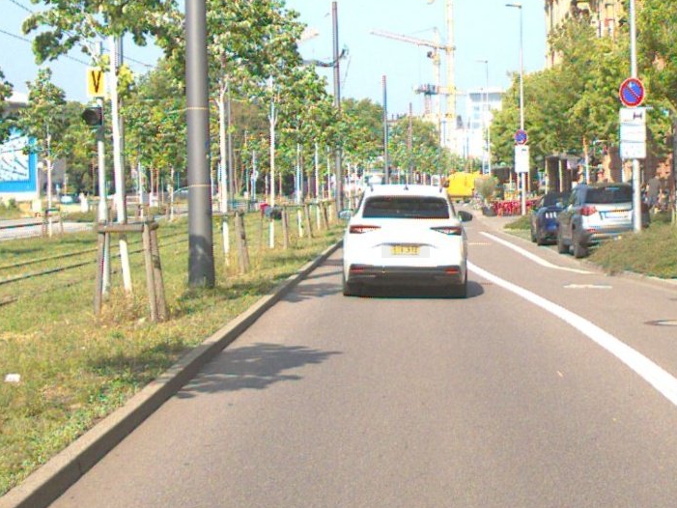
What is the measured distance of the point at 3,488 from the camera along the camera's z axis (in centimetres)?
764

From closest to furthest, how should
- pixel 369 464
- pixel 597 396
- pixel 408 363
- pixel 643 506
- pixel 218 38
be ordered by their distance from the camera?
pixel 643 506
pixel 369 464
pixel 597 396
pixel 408 363
pixel 218 38

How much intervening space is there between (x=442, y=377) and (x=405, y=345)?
262cm

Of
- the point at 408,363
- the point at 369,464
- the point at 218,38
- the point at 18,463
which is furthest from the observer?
the point at 218,38

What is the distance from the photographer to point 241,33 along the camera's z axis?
27390mm

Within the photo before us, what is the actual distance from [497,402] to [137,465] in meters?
3.37

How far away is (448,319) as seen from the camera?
1862 cm

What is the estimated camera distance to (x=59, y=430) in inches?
376

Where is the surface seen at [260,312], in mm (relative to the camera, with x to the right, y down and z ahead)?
(-937, 665, 18854)

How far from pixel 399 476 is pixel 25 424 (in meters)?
2.69

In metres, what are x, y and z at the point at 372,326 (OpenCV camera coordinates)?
(0.38, 0.78, 17.58)

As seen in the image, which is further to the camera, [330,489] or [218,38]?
[218,38]

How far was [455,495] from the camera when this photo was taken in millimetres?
7935

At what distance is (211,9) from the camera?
2750 centimetres

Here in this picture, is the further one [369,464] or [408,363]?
[408,363]

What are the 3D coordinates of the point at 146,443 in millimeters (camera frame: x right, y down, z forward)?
(-1155, 1093, 9583)

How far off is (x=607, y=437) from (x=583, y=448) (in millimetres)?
435

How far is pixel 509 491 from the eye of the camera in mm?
8020

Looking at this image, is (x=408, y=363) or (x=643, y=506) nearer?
(x=643, y=506)

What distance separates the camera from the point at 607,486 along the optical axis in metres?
8.05

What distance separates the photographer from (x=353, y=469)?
8.63 m

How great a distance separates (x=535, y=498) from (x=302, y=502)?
3.81 ft

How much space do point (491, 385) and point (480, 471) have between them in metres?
3.58
